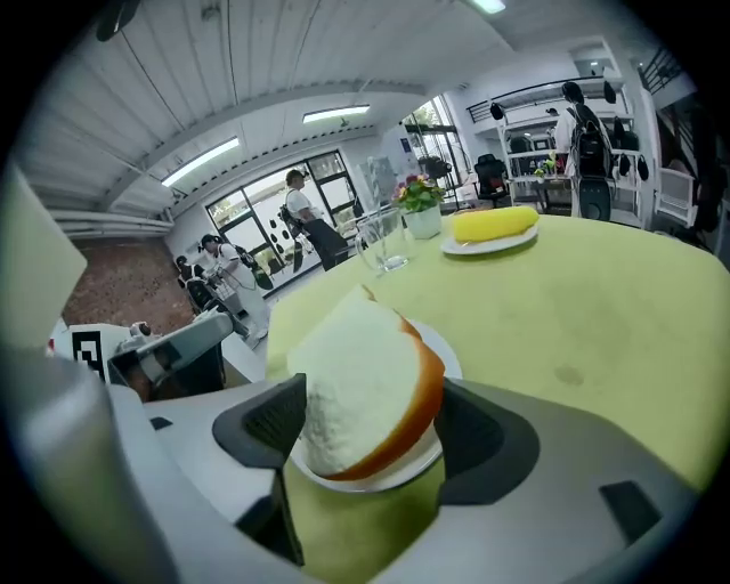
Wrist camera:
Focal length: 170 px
flower pot pixel ... column 420, row 207
the point at column 513, row 314 camera range (cm) ... 13.2
depth to the point at column 284, row 233 (cm) ... 385.1
